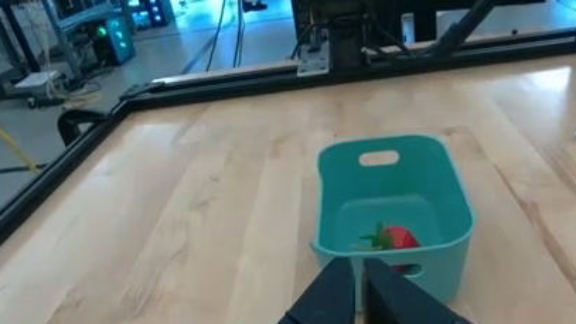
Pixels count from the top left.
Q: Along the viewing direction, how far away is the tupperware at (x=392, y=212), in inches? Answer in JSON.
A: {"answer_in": 15.3}
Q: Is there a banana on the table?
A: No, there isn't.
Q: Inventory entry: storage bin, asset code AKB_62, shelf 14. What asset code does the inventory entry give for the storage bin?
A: The storage bin's asset code is AKB_62.
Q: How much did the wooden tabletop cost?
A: Can't tell from the photo.
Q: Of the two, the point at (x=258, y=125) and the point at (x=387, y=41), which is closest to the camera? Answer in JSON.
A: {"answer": "point at (x=258, y=125)"}
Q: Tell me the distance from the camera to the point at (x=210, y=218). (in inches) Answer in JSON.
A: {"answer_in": 17.4}
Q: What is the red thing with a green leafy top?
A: It looks like a strawberry.
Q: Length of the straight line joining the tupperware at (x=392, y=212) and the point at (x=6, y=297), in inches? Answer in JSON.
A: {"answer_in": 13.0}
